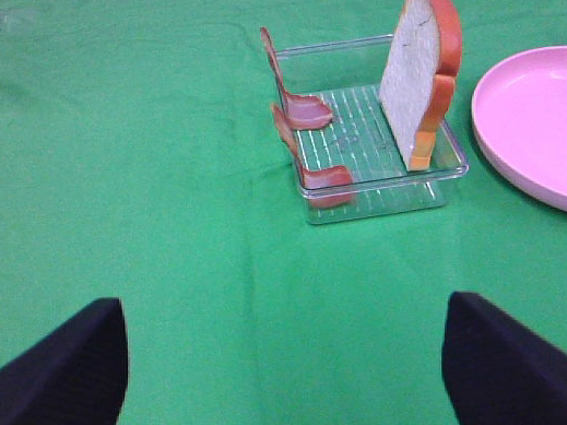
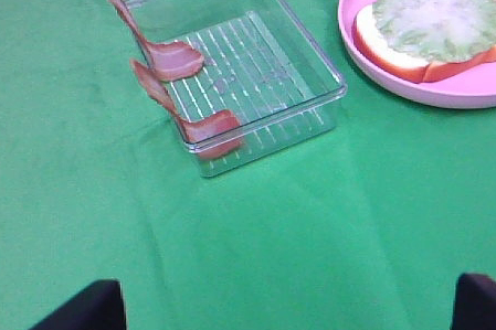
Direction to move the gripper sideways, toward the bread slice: right.
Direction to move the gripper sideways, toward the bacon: left.
